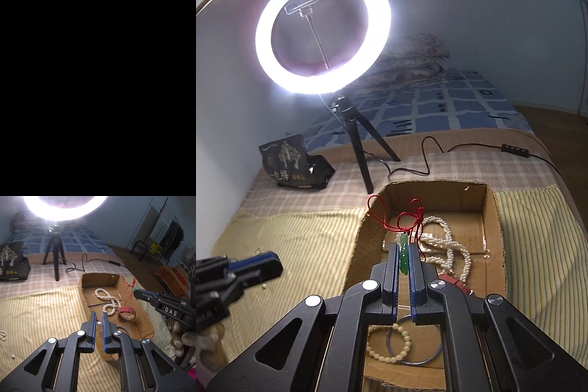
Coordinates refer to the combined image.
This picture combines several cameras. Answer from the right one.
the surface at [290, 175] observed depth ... 43.7 cm
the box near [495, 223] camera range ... 20.1 cm
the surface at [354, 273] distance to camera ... 21.0 cm
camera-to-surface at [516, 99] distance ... 116.9 cm
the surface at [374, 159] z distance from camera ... 45.9 cm
